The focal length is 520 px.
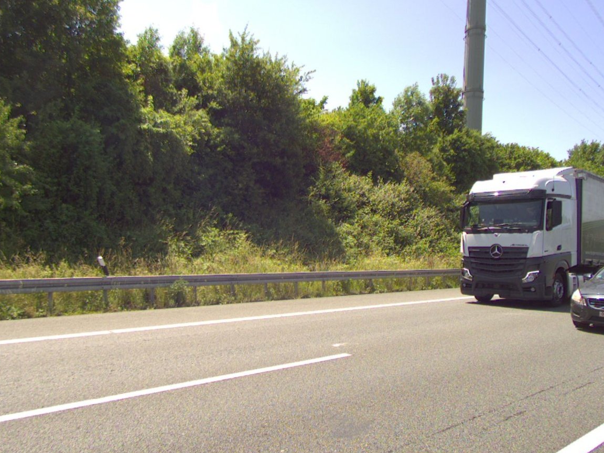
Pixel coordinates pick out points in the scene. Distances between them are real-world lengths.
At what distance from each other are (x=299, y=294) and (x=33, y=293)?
320 inches

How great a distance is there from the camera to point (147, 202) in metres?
19.8

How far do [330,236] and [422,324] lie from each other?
47.0ft

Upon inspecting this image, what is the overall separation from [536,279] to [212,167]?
1377 centimetres

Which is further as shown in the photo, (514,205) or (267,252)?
(267,252)

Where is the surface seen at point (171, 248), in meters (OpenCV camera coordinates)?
(-4.63, 0.76, 18.11)

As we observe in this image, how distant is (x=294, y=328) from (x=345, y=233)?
16.0 metres

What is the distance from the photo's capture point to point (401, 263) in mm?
23801

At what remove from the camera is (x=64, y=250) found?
1551 cm

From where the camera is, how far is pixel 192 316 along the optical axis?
11.1 m

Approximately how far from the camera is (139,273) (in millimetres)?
13676

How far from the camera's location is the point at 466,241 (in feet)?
53.2

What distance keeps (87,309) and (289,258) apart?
31.7ft

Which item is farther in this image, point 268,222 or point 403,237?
point 403,237

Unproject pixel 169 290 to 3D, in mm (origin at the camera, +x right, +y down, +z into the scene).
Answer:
(-3554, 1642, 13641)

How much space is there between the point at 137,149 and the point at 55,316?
397 inches

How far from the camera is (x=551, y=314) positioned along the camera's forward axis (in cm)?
1287

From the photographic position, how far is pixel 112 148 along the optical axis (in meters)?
19.6

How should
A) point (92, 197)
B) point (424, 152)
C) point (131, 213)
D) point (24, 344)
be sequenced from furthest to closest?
point (424, 152)
point (131, 213)
point (92, 197)
point (24, 344)

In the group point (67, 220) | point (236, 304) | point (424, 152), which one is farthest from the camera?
point (424, 152)

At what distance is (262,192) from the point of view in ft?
89.9

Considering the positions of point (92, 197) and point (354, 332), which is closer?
point (354, 332)

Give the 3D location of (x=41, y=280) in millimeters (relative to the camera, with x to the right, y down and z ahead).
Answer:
(-5918, 1168, 11377)
